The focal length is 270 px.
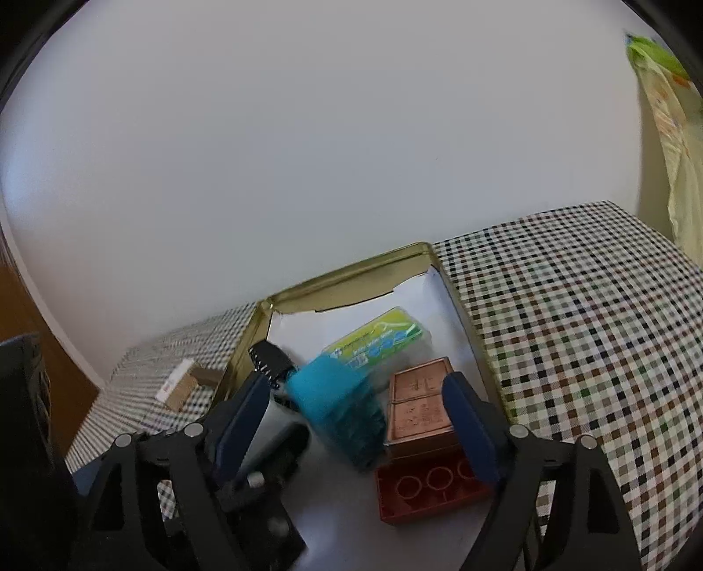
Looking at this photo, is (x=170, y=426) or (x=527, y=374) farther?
(x=170, y=426)

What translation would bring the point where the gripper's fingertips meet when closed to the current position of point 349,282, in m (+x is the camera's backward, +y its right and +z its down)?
(-0.127, -0.006, -0.051)

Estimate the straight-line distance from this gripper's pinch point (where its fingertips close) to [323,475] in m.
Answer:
0.078

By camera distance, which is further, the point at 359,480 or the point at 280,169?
the point at 280,169

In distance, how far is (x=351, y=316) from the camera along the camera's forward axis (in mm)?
250

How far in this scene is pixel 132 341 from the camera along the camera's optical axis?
0.535 meters

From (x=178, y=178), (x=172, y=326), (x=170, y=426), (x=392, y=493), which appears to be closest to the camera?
(x=392, y=493)

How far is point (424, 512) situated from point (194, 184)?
0.408m

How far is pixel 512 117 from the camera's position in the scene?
211mm

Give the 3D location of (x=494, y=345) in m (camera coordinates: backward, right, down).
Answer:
(-0.172, 0.099, 0.033)

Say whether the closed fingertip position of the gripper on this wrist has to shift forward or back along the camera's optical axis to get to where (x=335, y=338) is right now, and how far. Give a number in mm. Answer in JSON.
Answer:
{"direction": "forward", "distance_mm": 108}

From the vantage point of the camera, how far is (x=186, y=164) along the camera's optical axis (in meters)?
0.276

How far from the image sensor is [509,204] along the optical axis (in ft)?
0.902

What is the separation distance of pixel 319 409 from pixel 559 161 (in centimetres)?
36.0

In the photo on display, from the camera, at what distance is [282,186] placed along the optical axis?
0.967 ft

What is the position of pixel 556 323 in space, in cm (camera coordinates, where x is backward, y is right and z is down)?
(-15.7, 14.7, 1.9)

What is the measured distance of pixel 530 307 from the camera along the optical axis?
0.589ft

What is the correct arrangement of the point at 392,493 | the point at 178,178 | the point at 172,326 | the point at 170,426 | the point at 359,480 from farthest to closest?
1. the point at 172,326
2. the point at 178,178
3. the point at 170,426
4. the point at 359,480
5. the point at 392,493

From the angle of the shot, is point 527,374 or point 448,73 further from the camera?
point 448,73

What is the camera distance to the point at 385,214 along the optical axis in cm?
30.5

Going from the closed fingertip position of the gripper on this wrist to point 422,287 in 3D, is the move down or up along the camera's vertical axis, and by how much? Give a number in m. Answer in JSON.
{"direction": "up", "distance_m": 0.046}

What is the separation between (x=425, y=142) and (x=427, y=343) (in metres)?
0.210

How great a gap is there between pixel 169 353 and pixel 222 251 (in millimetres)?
220

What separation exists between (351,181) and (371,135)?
2.26 inches

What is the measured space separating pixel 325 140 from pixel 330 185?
53 millimetres

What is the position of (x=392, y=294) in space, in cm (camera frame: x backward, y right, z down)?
(-24.9, 3.4, -0.3)

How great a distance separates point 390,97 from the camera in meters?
0.221
